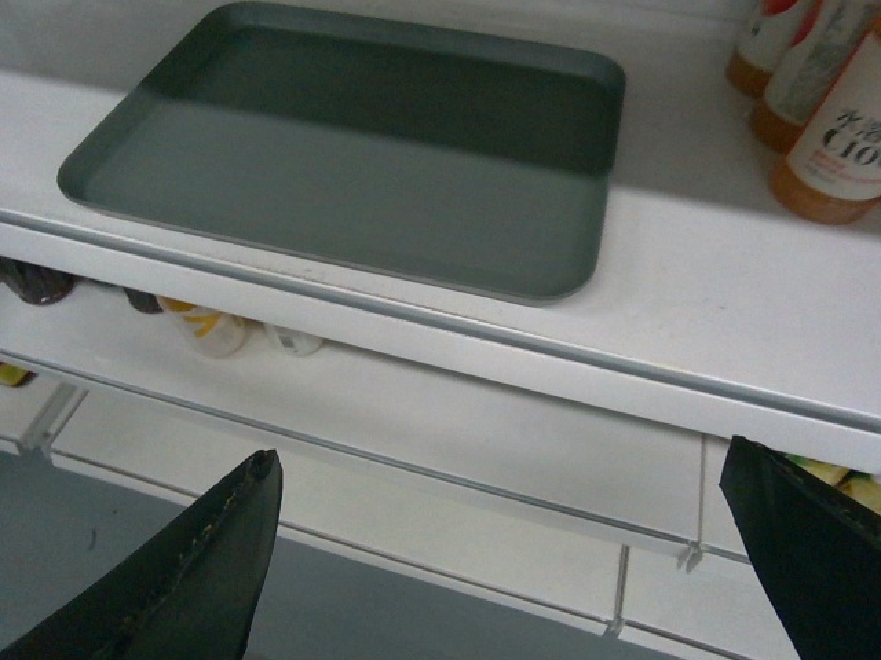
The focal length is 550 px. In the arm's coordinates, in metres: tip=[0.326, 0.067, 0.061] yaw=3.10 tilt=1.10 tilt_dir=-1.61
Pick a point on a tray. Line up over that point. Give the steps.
Tray: at (359, 151)
Going straight down, the gripper lands at: (475, 592)
Error right in the picture ≈ -0.078 m
Error up in the picture ≈ 0.280 m
Picture right, in the arm's axes = (cos(yaw), sin(yaw)) = (cos(3.10), sin(3.10)) = (-0.999, 0.042)
Picture up, in the arm's axes = (-sin(yaw), cos(yaw)) = (-0.042, -0.999)
Move = error right · picture right + error up · picture up = -0.078 · (-0.999, 0.042) + 0.280 · (-0.042, -0.999) = (0.066, -0.283) m
New position = tip + move = (0.326, 0.067) + (0.066, -0.283) = (0.392, -0.216) m
Length of the move = √(0.066² + (-0.283)²) = 0.291 m
Lined up already (within 0.02 m)? 0.291 ≥ 0.02, so no
